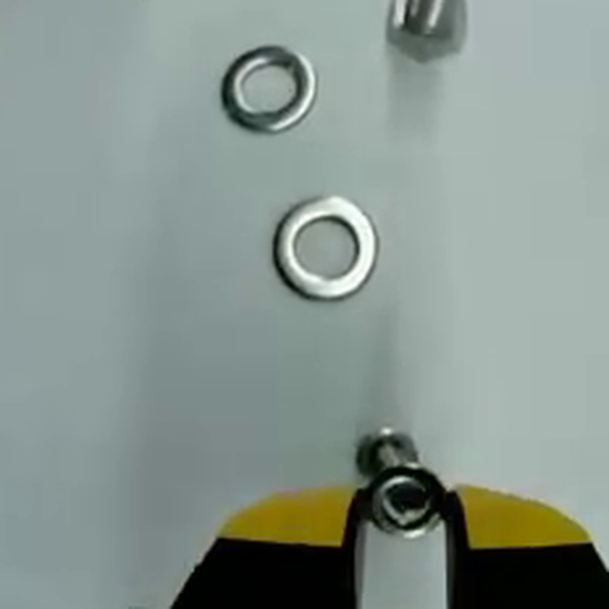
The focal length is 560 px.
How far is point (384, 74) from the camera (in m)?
0.21
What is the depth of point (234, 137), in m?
0.20
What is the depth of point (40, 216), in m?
0.18
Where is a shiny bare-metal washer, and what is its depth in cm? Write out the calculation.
Location: (342, 211)
Edges: (274, 248), (376, 248)
Size in pixels = 376 - 274 = 102 px
Actual size ≈ 3.5 cm
Distance = focal length · actual size / size in pixels = 560 · 3.5 / 102 = 19.2 cm
